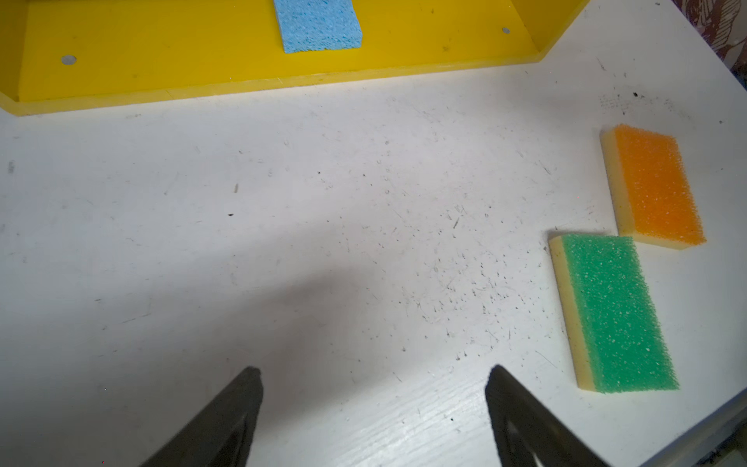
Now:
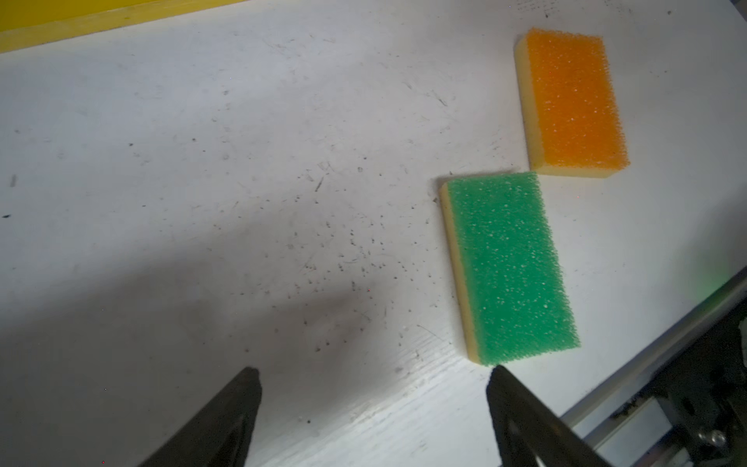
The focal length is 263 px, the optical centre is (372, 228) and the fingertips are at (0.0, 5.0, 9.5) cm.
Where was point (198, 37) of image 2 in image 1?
[367, 99]
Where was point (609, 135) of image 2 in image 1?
[687, 215]
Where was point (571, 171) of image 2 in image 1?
[656, 240]
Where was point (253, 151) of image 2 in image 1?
[407, 190]
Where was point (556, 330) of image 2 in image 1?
[658, 371]
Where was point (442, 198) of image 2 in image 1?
[553, 247]
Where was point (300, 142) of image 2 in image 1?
[441, 187]
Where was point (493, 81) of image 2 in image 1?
[584, 159]
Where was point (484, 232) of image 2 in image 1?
[595, 280]
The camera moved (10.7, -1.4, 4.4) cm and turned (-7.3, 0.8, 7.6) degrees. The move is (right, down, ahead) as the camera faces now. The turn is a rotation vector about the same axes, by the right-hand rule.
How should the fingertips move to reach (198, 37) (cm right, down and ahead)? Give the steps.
Same point in image 1: (367, 99)
Lens distortion: small
With the camera's turn undone = (367, 99) rotated by (7.3, -0.8, -7.6) degrees = (342, 57)
Disparity in x = 342 − 198 = 144 px
Pixels from centre = 342 − 372 = -30 px
Depth = (focal length × move right − pixels from centre × move ahead) ÷ disparity = (263 × 10.7 − (-30) × 4.4) ÷ 144 = (2814.1 − (-132)) ÷ 144 = 2946.1 ÷ 144 = 20.5 cm
Right of the camera ≈ -13.6 cm
Down from the camera ≈ -14.0 cm
From the fingertips = (right, down, depth) − fingertips = (-13.6, -14.0, 20.5) − (0.0, 5.0, 9.5) = (-13.6, -19.0, 11.0) cm
Would closing now pinch that exact spot? no
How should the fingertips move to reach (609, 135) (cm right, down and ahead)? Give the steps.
Same point in image 1: (687, 215)
Lens distortion: small
With the camera's turn undone = (687, 215) rotated by (7.3, -0.8, -7.6) degrees = (679, 140)
Disparity in x = 679 − 609 = 70 px
Pixels from centre = 679 − 372 = 307 px
Depth = (focal length × move right − pixels from centre × move ahead) ÷ disparity = (263 × 10.7 − 307 × 4.4) ÷ 70 = (2814.1 − 1350.8) ÷ 70 = 1463.3 ÷ 70 = 20.9 cm
Right of the camera ≈ 18.9 cm
Down from the camera ≈ -6.9 cm
From the fingertips = (right, down, depth) − fingertips = (18.9, -6.9, 20.9) − (0.0, 5.0, 9.5) = (18.9, -11.9, 11.4) cm
Would closing now pinch that exact spot? no
